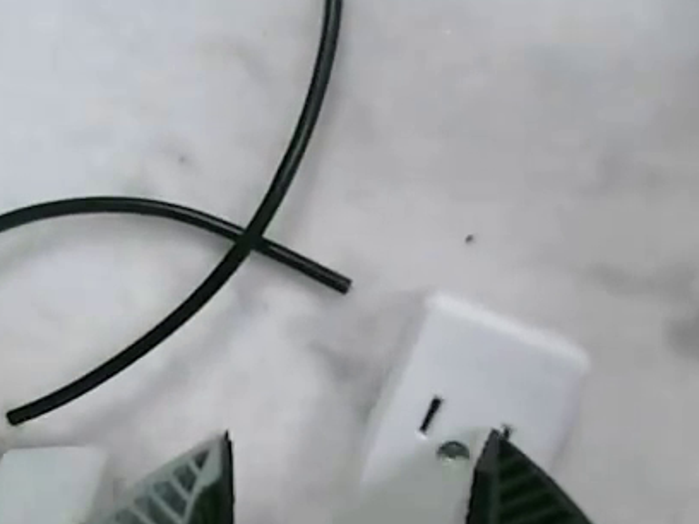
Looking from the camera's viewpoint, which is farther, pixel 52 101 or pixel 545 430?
pixel 52 101

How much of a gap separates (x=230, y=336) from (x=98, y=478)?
0.037 metres

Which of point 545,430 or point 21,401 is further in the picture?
point 21,401

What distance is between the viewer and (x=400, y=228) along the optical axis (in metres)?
0.149

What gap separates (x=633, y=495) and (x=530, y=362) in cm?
3.9

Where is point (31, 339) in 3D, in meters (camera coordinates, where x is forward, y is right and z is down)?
(0.155, -0.066, 0.016)

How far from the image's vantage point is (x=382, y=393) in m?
0.137

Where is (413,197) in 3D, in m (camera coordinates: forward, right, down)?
(0.148, 0.012, -0.012)

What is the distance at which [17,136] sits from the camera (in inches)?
6.04

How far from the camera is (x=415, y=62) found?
0.148 metres

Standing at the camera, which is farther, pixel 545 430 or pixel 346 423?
pixel 346 423

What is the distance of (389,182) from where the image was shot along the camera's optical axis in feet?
0.487

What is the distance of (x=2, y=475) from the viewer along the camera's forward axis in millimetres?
129

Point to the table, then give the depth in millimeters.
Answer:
(622,112), 145 millimeters

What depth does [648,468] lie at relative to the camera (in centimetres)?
14.6

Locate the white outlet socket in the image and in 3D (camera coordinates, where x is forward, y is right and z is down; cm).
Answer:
[465,401], at (13.1, 1.9, 2.3)

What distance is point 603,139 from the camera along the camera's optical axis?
0.145 meters
